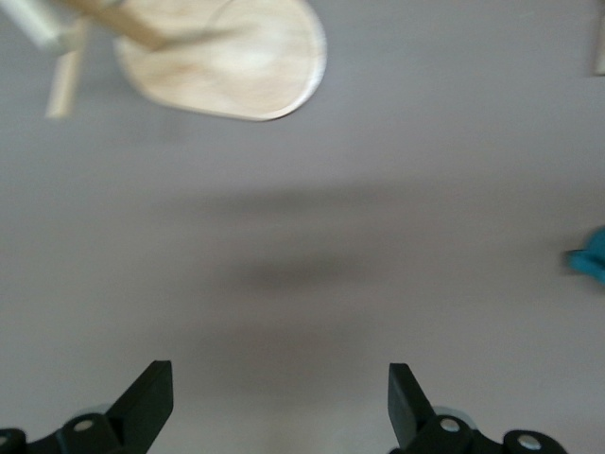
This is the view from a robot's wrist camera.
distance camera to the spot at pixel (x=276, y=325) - 49 cm.
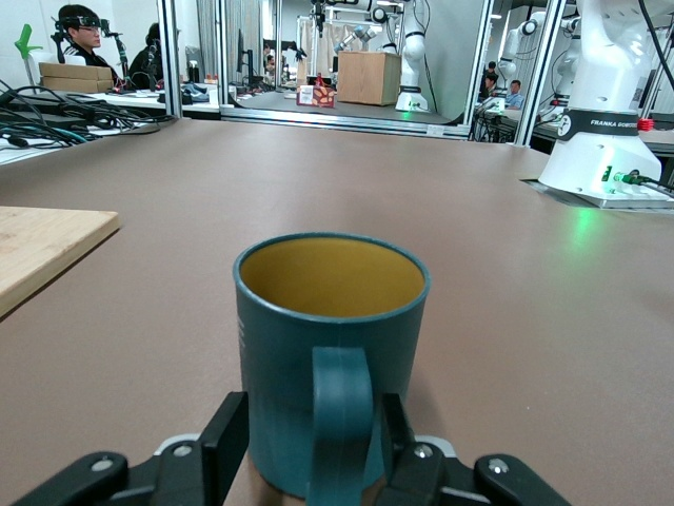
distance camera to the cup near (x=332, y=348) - 14 cm.
